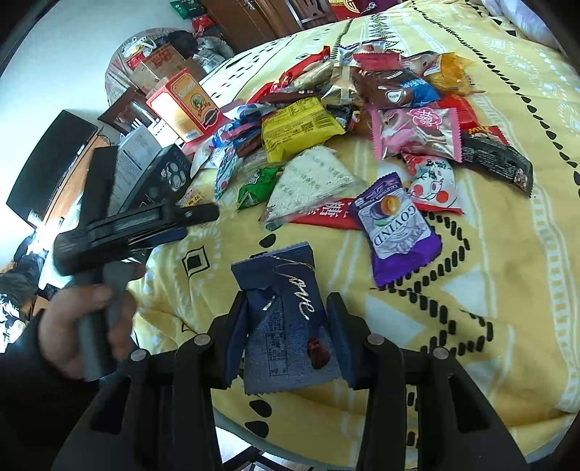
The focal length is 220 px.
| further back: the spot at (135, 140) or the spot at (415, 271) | spot at (135, 140) |
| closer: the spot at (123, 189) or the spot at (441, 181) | spot at (441, 181) |
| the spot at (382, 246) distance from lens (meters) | 0.132 |
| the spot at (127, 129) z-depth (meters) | 1.268 |
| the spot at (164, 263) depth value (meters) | 0.243 |
